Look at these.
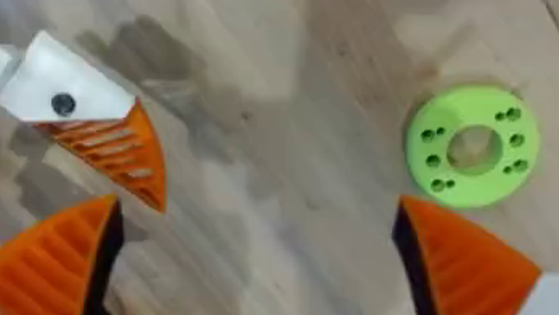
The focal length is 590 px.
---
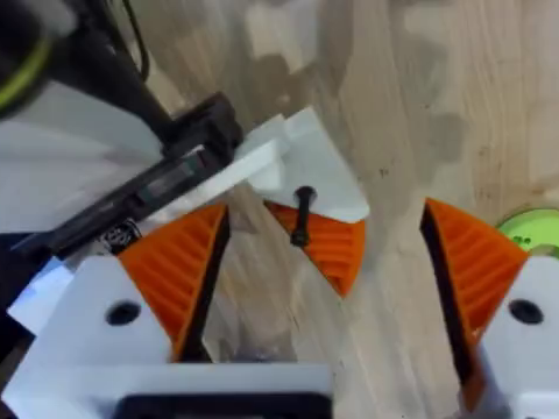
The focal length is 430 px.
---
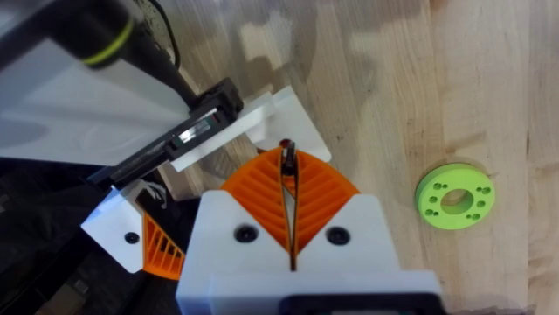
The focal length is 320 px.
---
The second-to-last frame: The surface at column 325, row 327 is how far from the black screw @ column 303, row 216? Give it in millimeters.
The real-world distance between the black screw @ column 303, row 216 and the surface at column 325, row 327 is approximately 302mm.
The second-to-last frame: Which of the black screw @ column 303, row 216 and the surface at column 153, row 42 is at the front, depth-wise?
Weighing the black screw @ column 303, row 216 against the surface at column 153, row 42 for camera distance, the nearer is the black screw @ column 303, row 216.
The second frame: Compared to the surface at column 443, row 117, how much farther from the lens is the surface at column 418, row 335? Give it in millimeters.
The range offset of the surface at column 418, row 335 beyond the surface at column 443, row 117 is 120mm.
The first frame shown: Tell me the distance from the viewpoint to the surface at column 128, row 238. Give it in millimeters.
Along the camera's viewing axis, the surface at column 128, row 238 is 477mm out.
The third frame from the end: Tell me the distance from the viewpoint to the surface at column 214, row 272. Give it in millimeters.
The surface at column 214, row 272 lies at roughly 485mm from the camera.
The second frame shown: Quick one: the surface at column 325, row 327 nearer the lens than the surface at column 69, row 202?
No
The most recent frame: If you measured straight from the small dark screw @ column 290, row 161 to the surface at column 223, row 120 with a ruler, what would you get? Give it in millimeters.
Straight-line distance, the small dark screw @ column 290, row 161 to the surface at column 223, row 120: 51mm.
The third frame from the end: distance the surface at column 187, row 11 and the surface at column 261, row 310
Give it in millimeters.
The distance separating the surface at column 187, row 11 and the surface at column 261, row 310 is roughly 251mm.
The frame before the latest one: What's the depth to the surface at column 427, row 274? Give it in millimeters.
The camera is separated from the surface at column 427, row 274 by 413mm.
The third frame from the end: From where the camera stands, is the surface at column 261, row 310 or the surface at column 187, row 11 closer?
Between the surface at column 261, row 310 and the surface at column 187, row 11, the lens is nearest to the surface at column 187, row 11.
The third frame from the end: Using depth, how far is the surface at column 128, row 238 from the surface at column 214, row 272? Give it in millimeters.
The 3D distance between the surface at column 128, row 238 and the surface at column 214, row 272 comes to 76mm.
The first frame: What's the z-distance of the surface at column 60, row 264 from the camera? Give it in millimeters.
From the lens, the surface at column 60, row 264 is about 141mm away.
